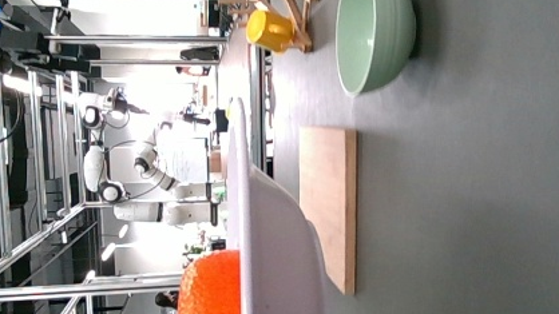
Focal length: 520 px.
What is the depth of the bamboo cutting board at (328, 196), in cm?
82.8
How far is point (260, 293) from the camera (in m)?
0.172
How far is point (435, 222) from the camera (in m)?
0.489
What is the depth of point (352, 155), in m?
0.730
